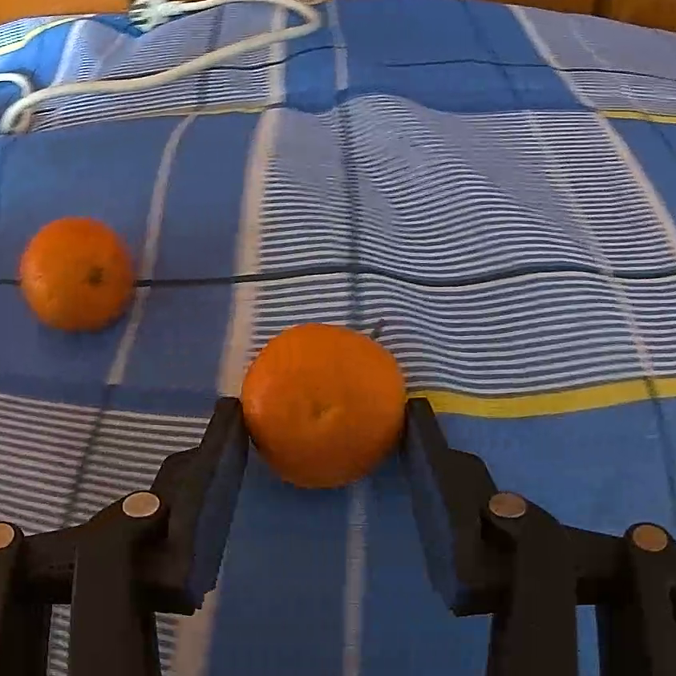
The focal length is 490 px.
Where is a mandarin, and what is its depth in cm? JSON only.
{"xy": [324, 402], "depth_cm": 10.1}
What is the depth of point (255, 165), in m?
0.199
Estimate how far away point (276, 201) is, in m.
0.189
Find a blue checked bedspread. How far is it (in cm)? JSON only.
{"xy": [573, 232], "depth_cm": 16.9}
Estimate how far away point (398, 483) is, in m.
0.119
